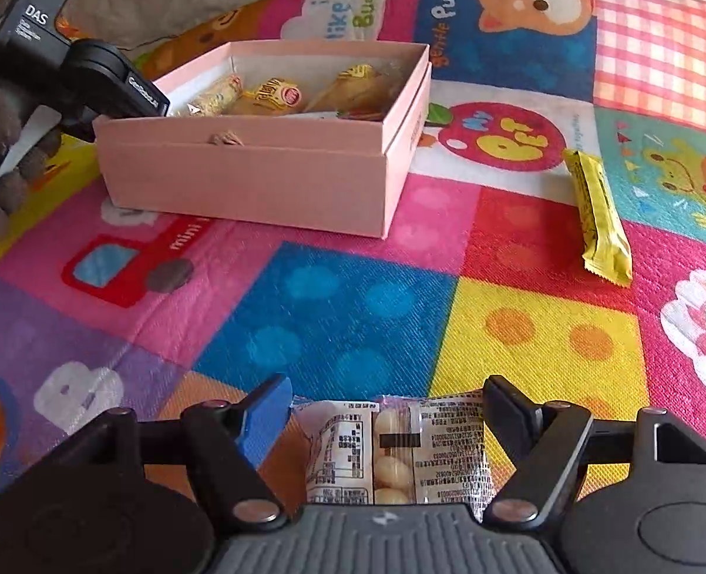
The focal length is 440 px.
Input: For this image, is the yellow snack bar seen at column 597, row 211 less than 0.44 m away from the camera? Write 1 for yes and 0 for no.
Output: 1
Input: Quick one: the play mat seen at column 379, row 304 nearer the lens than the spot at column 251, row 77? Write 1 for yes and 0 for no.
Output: 1
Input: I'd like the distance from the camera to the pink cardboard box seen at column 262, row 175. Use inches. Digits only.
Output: 9.2
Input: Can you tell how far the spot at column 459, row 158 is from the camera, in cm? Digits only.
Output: 31.4
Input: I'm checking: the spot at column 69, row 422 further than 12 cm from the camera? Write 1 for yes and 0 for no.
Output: 1
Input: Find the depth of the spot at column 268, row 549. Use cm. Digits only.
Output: 5.0
